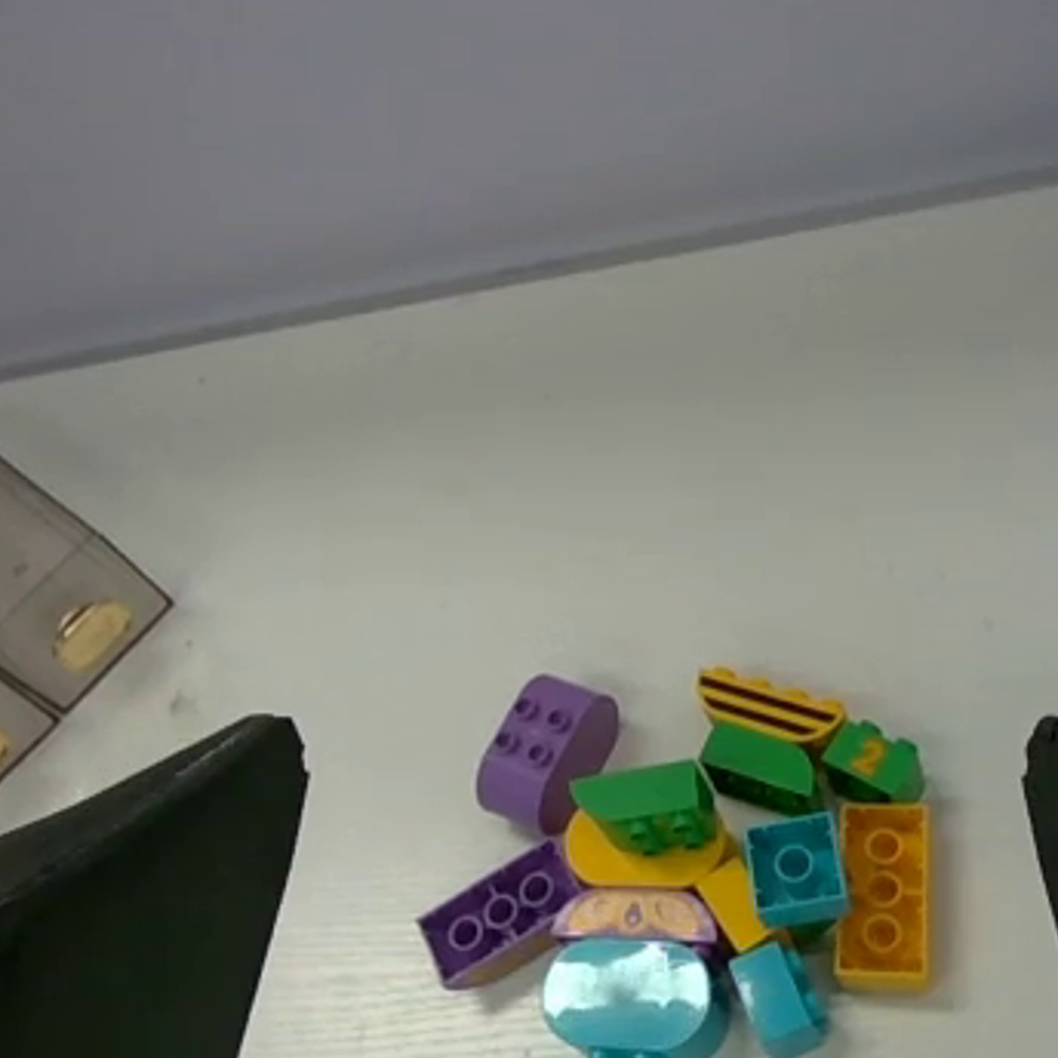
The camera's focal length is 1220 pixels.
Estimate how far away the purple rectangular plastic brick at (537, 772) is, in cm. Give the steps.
Real span ≈ 5.9 cm
Opposite edges: (514, 820), (580, 688)
Span in pixels = sqrt((580 - 514)^2 + (820 - 688)^2) = 148 px
Distance = focal length * real span / span in pixels = 1220 * 5.9 / 148 = 48.6 cm
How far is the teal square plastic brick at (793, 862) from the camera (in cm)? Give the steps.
Real span ≈ 3.6 cm
Opposite edges: (786, 822), (806, 925)
Span in pixels = sqrt((806 - 786)^2 + (925 - 822)^2) = 105 px
Distance = focal length * real span / span in pixels = 1220 * 3.6 / 105 = 41.8 cm
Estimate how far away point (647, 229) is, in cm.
69.7
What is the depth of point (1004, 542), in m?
0.522
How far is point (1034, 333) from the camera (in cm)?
58.1
